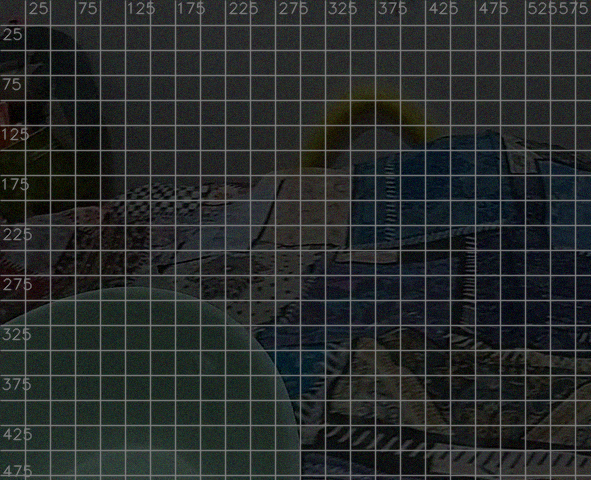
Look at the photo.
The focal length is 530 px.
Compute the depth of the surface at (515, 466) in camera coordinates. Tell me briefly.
Close to 0.31 meters.
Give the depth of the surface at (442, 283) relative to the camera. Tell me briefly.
Close to 0.65 meters.
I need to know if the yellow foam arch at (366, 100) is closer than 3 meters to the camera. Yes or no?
yes
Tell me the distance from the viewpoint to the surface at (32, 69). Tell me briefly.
Maybe 1.57 meters.
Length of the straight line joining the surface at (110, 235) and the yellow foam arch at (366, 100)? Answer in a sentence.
I'd say 0.86 meters.
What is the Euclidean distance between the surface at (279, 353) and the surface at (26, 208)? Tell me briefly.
Around 1.37 meters.
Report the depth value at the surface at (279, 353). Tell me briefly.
Somewhere near 0.44 meters.
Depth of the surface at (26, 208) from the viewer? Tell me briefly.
1.52 meters from the camera.
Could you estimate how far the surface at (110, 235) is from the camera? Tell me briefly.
Depth: 1.09 meters.
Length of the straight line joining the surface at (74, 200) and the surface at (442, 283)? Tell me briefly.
approx 1.43 meters
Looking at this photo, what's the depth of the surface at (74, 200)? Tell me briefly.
About 1.72 meters.
